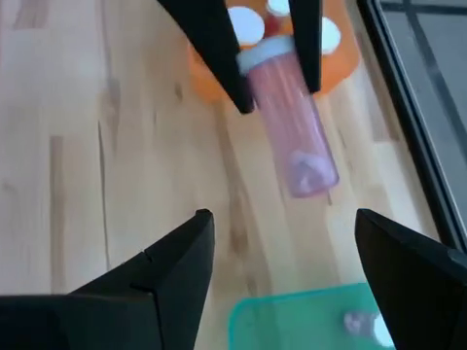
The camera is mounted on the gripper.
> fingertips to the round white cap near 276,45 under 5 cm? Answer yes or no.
No.
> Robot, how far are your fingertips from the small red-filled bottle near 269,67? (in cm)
Approximately 5.8 cm.
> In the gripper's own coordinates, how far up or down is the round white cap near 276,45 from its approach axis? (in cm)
Up by 5.9 cm.
